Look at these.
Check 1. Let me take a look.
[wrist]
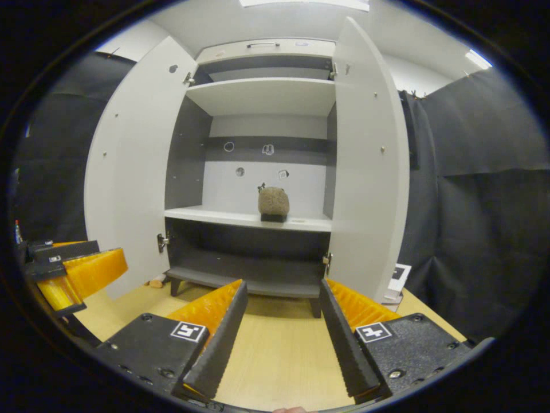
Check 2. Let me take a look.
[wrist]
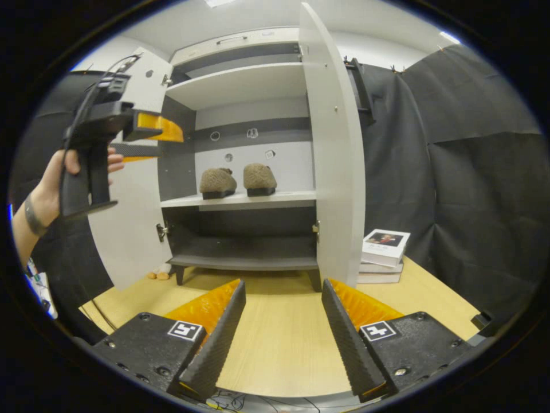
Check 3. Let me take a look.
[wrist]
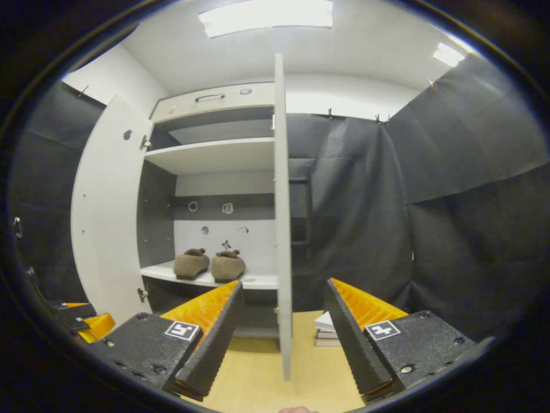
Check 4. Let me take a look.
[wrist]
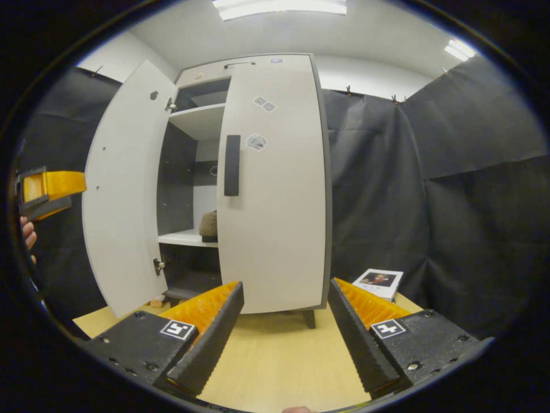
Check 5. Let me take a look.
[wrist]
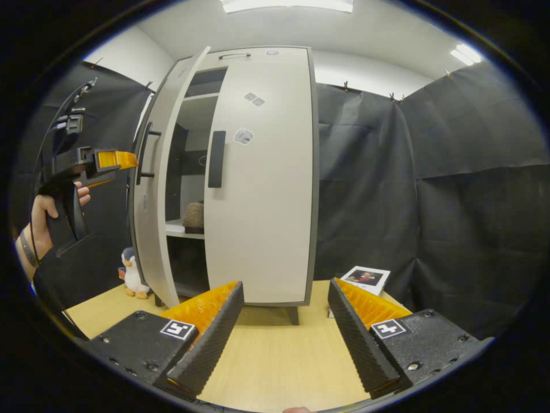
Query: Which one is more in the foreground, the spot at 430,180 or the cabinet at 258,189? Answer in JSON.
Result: {"estimate": "cabinet at 258,189"}
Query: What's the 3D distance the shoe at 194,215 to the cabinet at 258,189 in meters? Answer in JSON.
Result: {"estimate_m": 0.174}
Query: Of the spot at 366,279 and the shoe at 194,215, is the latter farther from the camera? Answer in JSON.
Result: {"estimate": false}
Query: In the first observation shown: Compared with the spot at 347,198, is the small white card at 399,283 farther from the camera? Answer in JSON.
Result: {"estimate": true}
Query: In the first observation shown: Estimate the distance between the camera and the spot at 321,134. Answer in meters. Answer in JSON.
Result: {"estimate_m": 0.655}
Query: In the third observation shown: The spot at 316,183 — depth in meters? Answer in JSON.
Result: {"estimate_m": 1.012}
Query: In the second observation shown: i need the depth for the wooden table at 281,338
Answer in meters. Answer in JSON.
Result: {"estimate_m": 0.291}
